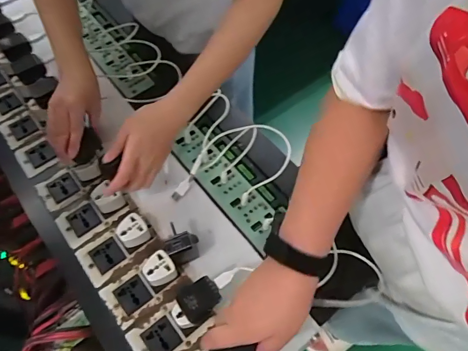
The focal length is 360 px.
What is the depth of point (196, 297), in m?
0.435
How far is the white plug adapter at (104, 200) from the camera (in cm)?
54.6
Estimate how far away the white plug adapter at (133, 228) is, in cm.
51.5
